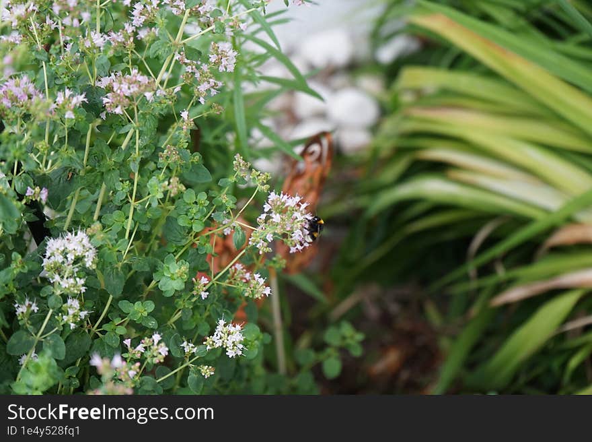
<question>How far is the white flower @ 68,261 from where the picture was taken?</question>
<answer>Somewhere near 67.4 centimeters.</answer>
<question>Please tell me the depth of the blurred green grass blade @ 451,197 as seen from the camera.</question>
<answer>The depth is 113.9 centimeters.</answer>
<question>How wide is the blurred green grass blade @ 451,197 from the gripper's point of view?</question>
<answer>About 2.5 centimeters, judging by the image.</answer>
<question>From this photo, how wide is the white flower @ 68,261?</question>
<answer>About 3.2 centimeters across.</answer>
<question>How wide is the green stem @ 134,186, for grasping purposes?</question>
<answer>Somewhere near 0.2 centimeters.</answer>
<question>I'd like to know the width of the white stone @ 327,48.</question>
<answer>I'd say 5.4 centimeters.</answer>
